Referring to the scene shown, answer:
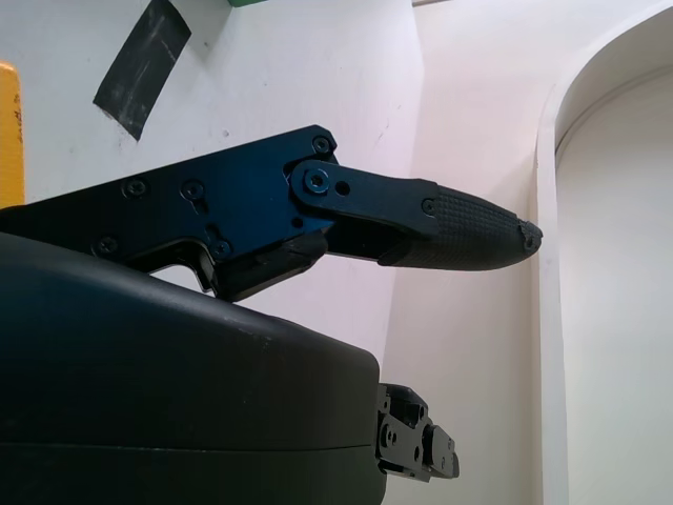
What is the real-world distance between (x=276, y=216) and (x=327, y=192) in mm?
12

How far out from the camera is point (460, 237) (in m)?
0.099

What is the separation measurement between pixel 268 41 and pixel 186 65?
0.111 metres

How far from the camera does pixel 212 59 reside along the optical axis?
0.928ft

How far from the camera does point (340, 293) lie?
0.511 meters

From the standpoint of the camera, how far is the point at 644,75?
0.833 m

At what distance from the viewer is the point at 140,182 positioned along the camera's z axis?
7.9cm

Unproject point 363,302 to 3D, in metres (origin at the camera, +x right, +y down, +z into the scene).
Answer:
(0.026, 0.071, 0.599)

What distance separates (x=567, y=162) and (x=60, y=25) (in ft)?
2.853

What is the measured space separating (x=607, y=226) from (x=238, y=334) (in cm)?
84.6

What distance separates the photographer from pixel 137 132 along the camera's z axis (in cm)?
22.7

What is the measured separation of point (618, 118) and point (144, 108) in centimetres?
92.0

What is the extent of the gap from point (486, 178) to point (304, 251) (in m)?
0.806

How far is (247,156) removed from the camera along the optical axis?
88 mm

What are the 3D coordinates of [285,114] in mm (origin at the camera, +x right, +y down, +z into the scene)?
(-54, -127, 376)

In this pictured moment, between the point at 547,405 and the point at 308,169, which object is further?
the point at 547,405

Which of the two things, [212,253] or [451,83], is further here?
[451,83]

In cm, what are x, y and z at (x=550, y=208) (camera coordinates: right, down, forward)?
(33.0, -7.2, 66.1)

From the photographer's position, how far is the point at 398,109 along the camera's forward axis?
74.8 centimetres

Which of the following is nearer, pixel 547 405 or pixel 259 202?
pixel 259 202

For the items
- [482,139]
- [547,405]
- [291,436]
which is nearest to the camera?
[291,436]

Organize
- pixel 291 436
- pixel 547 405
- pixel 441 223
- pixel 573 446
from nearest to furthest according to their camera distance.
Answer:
pixel 291 436
pixel 441 223
pixel 547 405
pixel 573 446

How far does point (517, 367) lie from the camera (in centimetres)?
66.8
